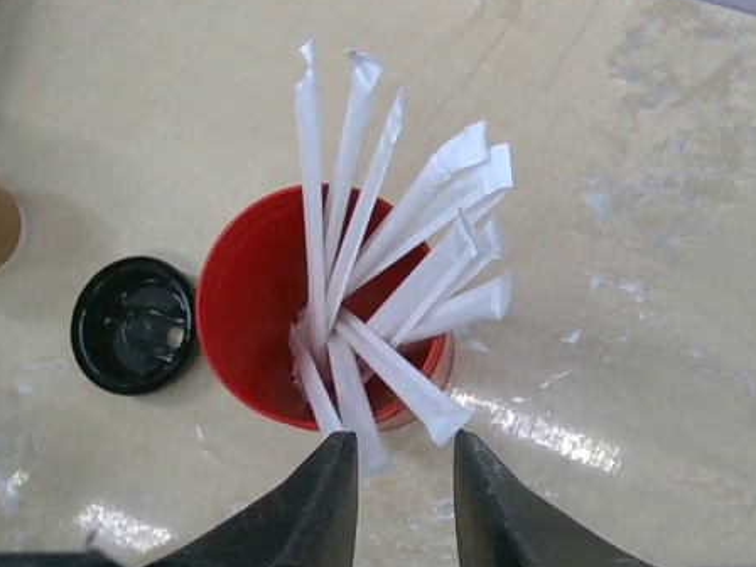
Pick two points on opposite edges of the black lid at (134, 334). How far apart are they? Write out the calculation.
True span ≈ 8.7 cm
Opposite edges: (134, 257), (134, 394)
Span in pixels = 394 − 257 = 137 px
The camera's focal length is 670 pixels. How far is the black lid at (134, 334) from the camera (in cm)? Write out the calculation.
Depth = focal length × true span / span in pixels = 670 × 8.7 / 137 = 42.5 cm
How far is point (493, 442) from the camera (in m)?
0.415
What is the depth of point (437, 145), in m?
0.435
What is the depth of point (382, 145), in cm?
23.9
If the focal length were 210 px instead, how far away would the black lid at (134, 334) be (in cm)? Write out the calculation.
Depth = focal length × true span / span in pixels = 210 × 8.7 / 137 = 13.3 cm
